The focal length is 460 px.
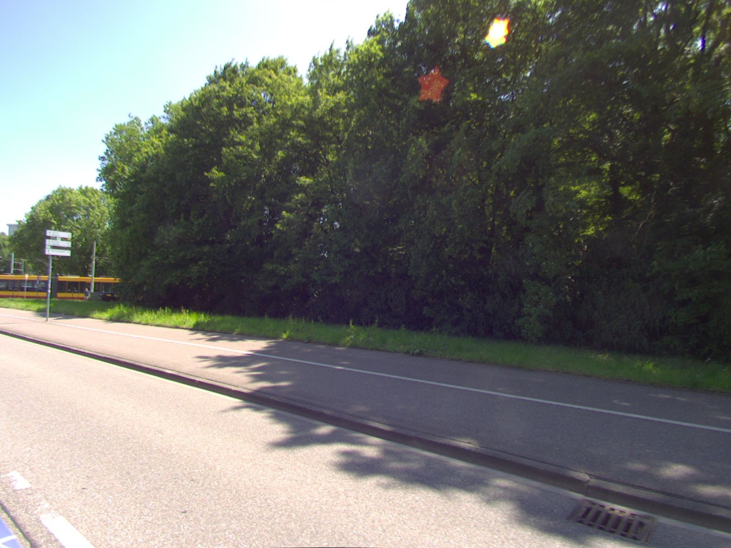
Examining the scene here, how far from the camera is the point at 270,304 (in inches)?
1036

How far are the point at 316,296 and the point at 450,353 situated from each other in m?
14.2

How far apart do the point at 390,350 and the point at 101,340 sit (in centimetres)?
931

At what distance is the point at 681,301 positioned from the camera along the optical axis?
1139 centimetres

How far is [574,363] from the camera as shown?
8.92 m

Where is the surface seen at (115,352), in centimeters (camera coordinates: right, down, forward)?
(-619, 189, 1084)

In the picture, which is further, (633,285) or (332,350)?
(633,285)

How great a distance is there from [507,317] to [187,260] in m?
17.1

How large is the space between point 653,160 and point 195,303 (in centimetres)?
2892

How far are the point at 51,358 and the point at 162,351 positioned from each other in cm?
255

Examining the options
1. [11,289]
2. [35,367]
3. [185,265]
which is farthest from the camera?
[11,289]

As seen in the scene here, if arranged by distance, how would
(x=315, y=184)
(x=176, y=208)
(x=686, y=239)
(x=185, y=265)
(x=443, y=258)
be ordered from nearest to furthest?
1. (x=686, y=239)
2. (x=443, y=258)
3. (x=315, y=184)
4. (x=185, y=265)
5. (x=176, y=208)

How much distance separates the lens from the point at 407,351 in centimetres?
1069

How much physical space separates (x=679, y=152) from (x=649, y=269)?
3855 millimetres

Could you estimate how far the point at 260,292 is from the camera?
78.0 ft

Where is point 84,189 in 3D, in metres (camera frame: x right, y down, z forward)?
(-49.10, -14.37, 76.25)

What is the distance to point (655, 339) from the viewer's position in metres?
12.4

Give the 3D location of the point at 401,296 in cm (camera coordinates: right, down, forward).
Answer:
(137, 83, 1783)

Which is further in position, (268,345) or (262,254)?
(262,254)

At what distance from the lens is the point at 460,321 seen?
16.8 m

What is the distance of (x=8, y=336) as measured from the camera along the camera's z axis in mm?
15042

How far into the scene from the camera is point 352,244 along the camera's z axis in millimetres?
19895

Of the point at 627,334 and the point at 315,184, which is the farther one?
the point at 315,184
